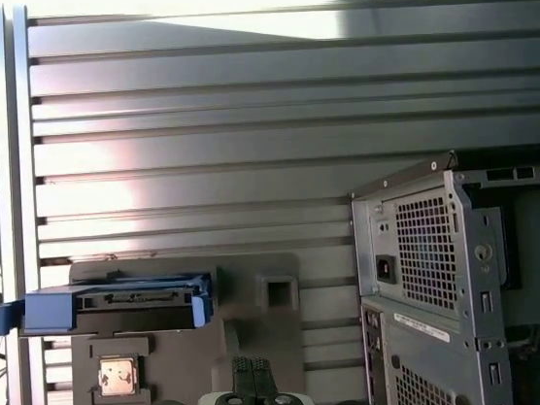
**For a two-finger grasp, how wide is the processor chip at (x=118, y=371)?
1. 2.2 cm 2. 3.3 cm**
2. 3.3 cm

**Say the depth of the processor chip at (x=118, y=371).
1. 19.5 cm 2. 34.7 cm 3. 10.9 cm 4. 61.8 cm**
2. 34.7 cm

